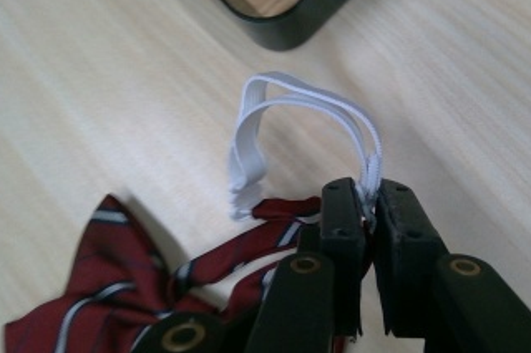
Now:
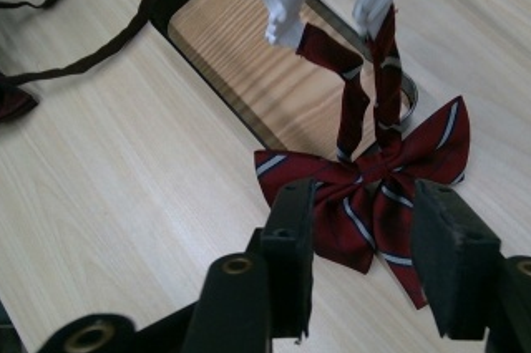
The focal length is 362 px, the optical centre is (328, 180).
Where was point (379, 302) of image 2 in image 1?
hidden
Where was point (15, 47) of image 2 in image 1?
out of view
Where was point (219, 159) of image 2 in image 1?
[128, 11]
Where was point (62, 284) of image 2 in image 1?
out of view
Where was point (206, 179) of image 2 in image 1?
[111, 41]
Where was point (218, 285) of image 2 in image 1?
on the gripper
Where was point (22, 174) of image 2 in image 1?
out of view
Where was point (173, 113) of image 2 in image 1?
out of view
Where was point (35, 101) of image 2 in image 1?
out of view
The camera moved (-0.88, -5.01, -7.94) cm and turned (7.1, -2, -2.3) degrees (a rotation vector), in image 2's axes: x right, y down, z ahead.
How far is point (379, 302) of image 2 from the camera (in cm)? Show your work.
Same point in image 1: hidden, so can't triangulate
Depth: about 23.6 cm
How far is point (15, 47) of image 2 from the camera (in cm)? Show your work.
Same point in image 1: out of view, so can't triangulate
Depth: about 31.9 cm
